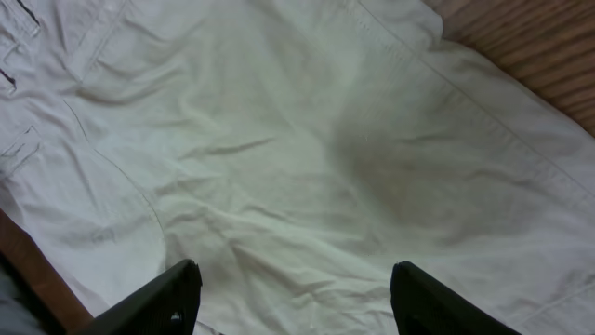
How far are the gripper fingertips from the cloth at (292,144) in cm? Around 15.8 centimetres to the cloth at (292,144).
